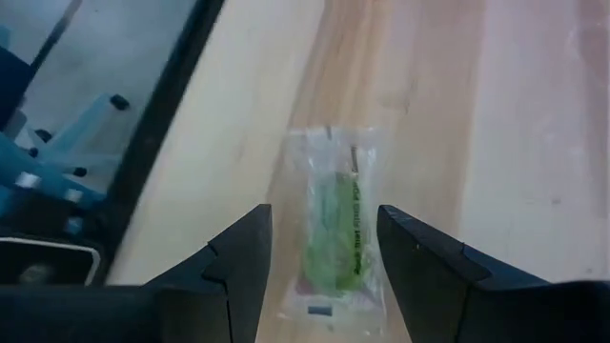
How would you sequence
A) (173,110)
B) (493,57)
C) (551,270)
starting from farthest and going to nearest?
(173,110) > (493,57) > (551,270)

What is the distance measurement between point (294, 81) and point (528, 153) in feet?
0.345

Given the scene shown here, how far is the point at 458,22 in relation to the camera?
14.6 centimetres

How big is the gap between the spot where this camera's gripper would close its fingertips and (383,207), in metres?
0.019

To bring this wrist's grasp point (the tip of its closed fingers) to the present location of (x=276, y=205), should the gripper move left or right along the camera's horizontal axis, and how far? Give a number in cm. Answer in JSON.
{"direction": "left", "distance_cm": 2.2}

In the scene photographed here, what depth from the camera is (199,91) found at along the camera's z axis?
6.50 inches

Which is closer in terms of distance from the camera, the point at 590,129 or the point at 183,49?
the point at 590,129

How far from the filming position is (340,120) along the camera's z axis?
0.463 ft

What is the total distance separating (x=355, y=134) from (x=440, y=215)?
0.048 meters

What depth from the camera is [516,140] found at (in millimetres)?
122

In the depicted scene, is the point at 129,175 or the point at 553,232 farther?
the point at 129,175

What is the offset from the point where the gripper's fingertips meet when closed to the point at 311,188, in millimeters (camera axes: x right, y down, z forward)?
(-8, -11, 23)

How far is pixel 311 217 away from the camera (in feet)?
0.420

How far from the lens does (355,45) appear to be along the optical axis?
154mm

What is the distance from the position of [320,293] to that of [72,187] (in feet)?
0.380

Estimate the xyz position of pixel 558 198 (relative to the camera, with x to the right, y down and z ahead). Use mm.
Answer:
(93, 10, 112)

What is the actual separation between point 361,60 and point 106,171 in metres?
0.141

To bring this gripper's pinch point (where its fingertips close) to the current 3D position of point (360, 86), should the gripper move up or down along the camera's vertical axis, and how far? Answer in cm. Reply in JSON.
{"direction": "up", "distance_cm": 5.8}

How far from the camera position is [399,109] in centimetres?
13.7

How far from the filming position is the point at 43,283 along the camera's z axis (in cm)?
11.3

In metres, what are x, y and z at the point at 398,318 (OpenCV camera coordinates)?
(0.034, 0.053, 0.110)

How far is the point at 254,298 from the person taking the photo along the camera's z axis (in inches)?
3.23

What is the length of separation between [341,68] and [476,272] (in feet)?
0.378

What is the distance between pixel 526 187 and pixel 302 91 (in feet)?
0.334

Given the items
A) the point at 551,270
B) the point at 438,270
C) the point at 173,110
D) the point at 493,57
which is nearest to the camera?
the point at 438,270

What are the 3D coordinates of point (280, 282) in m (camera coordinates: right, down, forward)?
(-0.009, 0.044, 0.123)

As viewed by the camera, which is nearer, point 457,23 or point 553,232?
point 553,232
